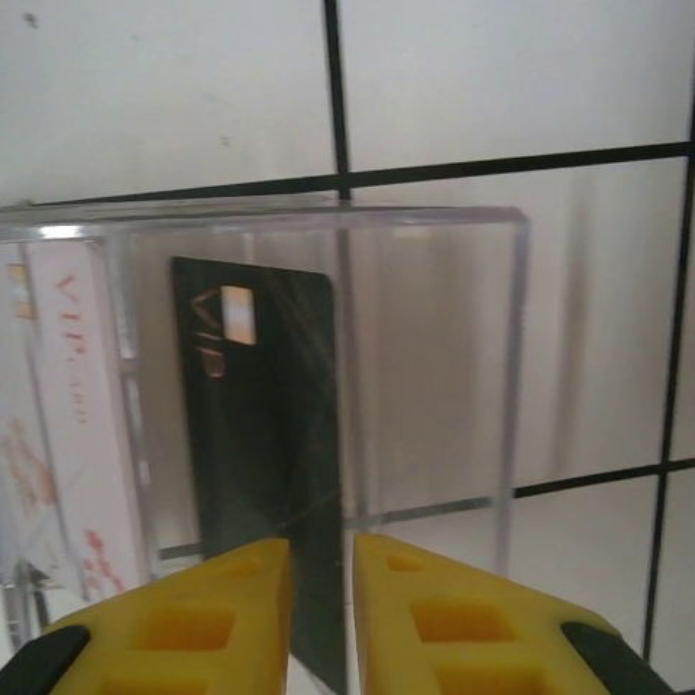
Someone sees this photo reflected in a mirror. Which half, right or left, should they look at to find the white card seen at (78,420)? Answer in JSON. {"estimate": "right"}
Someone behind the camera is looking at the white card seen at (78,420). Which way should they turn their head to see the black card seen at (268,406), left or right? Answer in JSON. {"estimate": "right"}
